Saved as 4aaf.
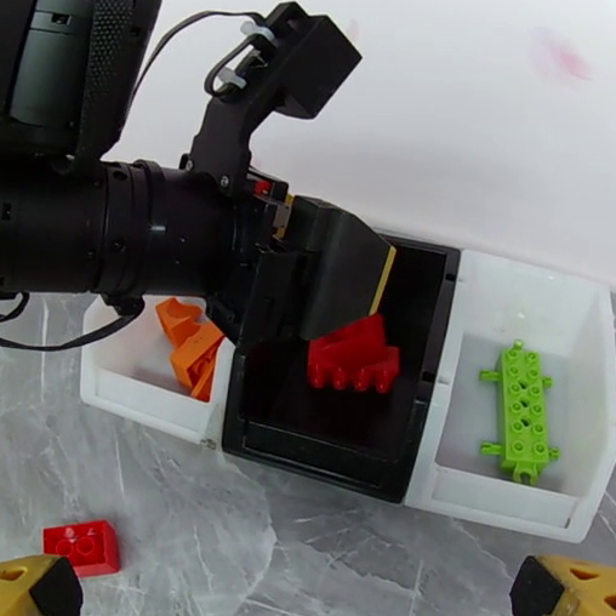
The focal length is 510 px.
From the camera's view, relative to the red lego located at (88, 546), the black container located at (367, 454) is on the right.
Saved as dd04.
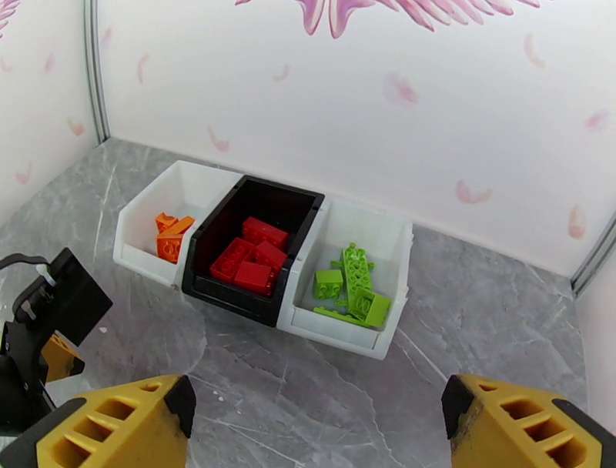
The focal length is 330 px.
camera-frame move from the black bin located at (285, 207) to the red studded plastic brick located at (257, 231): 35 mm to the left, 33 mm down and 22 mm back
